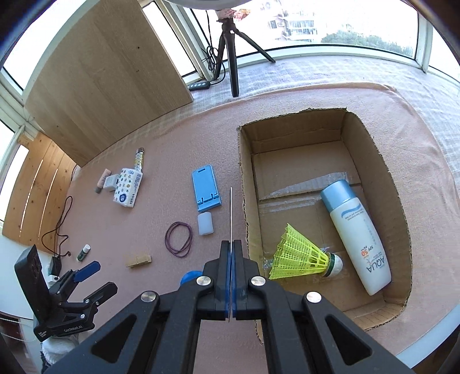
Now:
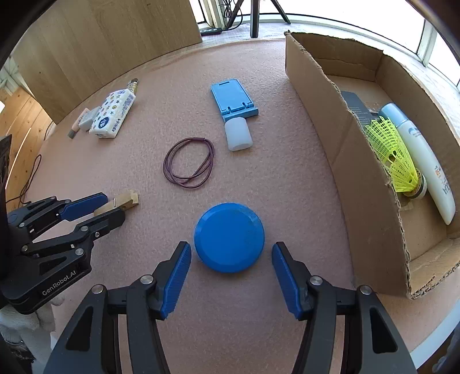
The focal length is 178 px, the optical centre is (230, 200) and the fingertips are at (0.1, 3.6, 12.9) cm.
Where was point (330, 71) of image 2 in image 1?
[288, 145]
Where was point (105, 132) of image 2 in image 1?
[125, 205]
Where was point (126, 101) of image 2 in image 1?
[136, 179]
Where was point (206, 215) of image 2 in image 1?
[185, 276]
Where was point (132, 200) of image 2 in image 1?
[147, 260]
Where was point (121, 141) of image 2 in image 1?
[137, 211]
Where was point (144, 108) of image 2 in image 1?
[150, 184]
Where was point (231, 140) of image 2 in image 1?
[200, 229]
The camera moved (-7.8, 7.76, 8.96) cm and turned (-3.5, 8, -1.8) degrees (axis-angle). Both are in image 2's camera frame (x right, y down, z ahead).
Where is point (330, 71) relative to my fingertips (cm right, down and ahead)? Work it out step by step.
Match in image 1: (288, 145)
Lens distortion: too large to triangulate
Depth by eye ≈ 16.5 cm
Right of the camera ≈ 13.5 cm
Down from the camera ≈ -17.4 cm
Offset = (right, down, depth) − fingertips = (13.5, -17.4, 16.5) − (0.1, 3.6, 12.9) = (13.4, -21.0, 3.6) cm
Between the fingers? no
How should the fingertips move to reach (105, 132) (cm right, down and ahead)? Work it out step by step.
Match in image 1: (125, 205)
Lens distortion: too large to triangulate
Depth by eye ≈ 18.4 cm
Right of the camera ≈ -17.1 cm
Down from the camera ≈ -9.2 cm
Offset = (right, down, depth) − fingertips = (-17.1, -9.2, 18.4) − (0.1, 3.6, 12.9) = (-17.2, -12.8, 5.5) cm
Between the fingers? no
